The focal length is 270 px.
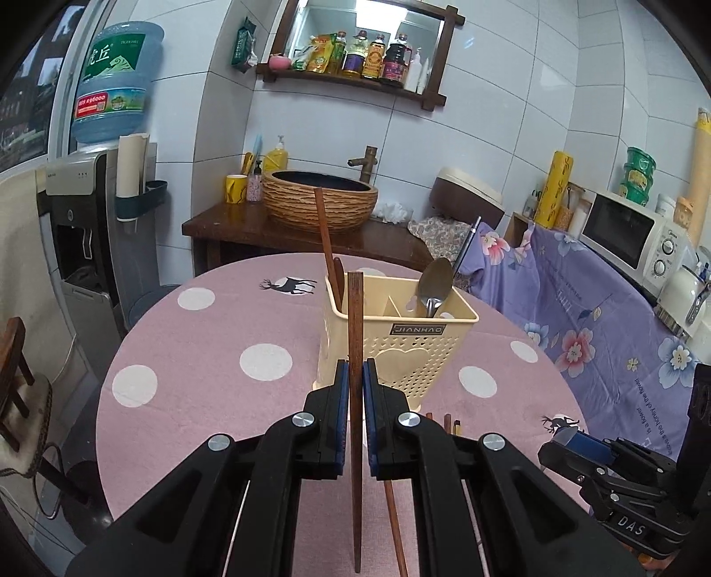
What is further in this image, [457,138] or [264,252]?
[457,138]

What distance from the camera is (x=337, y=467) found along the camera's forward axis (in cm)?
6.3

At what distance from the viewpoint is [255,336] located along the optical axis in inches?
14.92

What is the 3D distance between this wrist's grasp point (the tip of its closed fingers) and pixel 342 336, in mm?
86

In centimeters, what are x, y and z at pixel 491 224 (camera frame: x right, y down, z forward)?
(51.9, -28.1, 93.0)

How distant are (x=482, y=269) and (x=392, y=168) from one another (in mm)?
600

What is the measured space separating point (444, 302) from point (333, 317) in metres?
0.143

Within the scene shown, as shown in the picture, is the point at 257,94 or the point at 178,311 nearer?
the point at 178,311

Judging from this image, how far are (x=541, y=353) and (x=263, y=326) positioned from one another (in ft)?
1.836

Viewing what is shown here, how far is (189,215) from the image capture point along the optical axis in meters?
0.731

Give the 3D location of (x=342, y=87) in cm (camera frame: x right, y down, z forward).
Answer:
(-5.4, -84.7, 85.5)

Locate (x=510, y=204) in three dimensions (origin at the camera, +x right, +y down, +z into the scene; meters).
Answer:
(0.744, -0.452, 1.109)

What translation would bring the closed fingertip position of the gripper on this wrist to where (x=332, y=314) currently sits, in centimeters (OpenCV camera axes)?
(-1.8, -2.2, 8.2)

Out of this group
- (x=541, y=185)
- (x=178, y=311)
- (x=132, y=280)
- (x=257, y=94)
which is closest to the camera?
(x=178, y=311)

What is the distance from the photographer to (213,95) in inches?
23.26

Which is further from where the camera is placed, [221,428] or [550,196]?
[550,196]

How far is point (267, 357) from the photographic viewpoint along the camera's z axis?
0.349 meters

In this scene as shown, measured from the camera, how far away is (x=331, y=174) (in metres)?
1.053

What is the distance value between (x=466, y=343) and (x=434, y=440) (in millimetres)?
450

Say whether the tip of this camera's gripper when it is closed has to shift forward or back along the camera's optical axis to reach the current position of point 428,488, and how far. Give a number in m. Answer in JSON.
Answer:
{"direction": "back", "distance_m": 0.083}

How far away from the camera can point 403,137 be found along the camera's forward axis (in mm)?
972

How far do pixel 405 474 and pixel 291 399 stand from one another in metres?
0.265

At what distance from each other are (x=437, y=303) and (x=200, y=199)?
0.842 m

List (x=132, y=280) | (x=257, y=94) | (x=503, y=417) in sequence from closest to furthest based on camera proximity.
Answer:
(x=503, y=417), (x=132, y=280), (x=257, y=94)

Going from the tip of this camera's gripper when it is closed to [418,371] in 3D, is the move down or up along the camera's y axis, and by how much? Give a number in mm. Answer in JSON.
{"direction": "down", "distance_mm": 40}

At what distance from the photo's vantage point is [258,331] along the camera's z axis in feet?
1.273

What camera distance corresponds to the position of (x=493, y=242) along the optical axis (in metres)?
0.755
